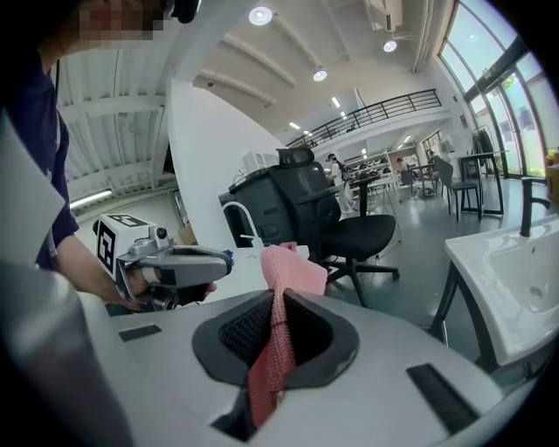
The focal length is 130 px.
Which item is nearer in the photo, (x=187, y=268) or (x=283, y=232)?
(x=187, y=268)

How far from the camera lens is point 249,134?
2.54 m

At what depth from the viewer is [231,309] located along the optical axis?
70mm

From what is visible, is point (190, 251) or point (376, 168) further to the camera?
point (376, 168)

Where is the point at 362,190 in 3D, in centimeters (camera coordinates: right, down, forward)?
(59.8, -27.2, 86.0)

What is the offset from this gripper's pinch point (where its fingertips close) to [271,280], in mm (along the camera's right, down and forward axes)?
(-1, -6, 7)

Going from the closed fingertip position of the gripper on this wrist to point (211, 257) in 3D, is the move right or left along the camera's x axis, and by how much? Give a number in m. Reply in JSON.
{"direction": "left", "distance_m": 0.070}

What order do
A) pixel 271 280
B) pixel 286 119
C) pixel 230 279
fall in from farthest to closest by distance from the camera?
1. pixel 286 119
2. pixel 230 279
3. pixel 271 280

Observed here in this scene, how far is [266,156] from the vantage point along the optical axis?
2.60m

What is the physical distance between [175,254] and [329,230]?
2.865 feet

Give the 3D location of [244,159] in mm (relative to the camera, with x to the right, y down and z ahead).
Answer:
(-695, -1348, 2381)

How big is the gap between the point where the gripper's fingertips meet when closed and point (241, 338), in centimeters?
4.7

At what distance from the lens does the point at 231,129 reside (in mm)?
2179

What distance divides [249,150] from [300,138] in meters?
3.99

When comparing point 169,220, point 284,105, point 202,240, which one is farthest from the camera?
point 284,105

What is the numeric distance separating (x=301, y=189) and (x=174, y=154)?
1.08 m

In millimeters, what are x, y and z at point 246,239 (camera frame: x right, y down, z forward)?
(-333, 118, 1283)

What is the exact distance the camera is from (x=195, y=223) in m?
0.93

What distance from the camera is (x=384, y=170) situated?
4.11 metres

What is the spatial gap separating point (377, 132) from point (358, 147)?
3.634 ft

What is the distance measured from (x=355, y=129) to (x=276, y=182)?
565.9cm

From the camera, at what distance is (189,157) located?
2.786 ft

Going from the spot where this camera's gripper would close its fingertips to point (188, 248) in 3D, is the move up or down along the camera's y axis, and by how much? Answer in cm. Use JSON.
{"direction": "up", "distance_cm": 2.3}

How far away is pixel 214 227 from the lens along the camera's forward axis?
38.69 inches

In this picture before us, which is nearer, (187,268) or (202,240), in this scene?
(187,268)

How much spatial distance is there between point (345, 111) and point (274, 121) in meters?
3.09

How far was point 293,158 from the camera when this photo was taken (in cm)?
93.2
